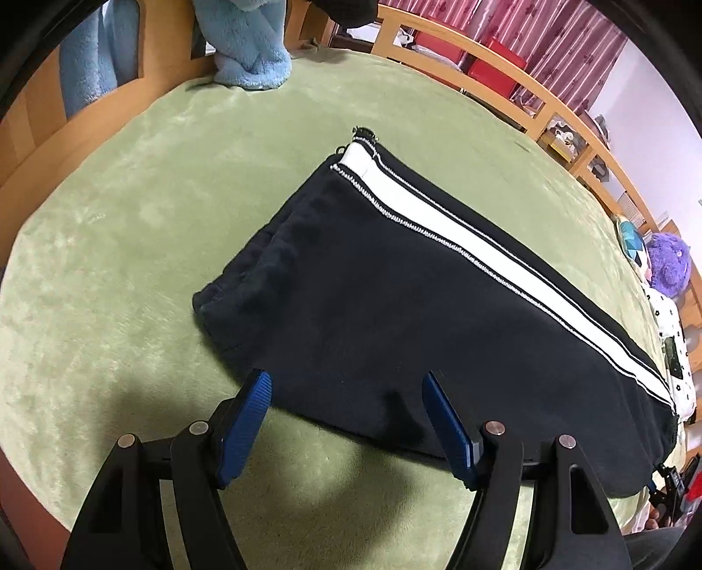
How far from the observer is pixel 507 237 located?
9.51 inches

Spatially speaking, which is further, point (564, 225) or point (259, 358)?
point (564, 225)

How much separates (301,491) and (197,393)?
0.244ft

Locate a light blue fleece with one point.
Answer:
(250, 44)

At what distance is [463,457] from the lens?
0.218 feet

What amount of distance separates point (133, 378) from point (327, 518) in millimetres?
129

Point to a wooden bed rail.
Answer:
(504, 75)

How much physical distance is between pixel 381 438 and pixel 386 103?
553mm

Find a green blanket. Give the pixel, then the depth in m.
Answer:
[131,246], 0.146 m

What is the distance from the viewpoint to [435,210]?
0.726 feet

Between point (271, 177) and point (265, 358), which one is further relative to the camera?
point (271, 177)

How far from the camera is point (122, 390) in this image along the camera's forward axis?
10.5 cm

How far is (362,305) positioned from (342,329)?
0.068ft

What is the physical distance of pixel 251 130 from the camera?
10.02 inches

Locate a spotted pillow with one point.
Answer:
[664, 313]

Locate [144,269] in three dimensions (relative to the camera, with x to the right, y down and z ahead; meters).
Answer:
(-0.136, -0.023, 0.142)

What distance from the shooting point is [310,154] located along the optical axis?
9.99 inches

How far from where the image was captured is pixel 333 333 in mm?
151

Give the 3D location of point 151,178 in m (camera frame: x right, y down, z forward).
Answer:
(-0.181, -0.116, 0.180)

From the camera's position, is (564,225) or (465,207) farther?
(564,225)

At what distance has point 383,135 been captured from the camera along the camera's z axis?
1.075 feet
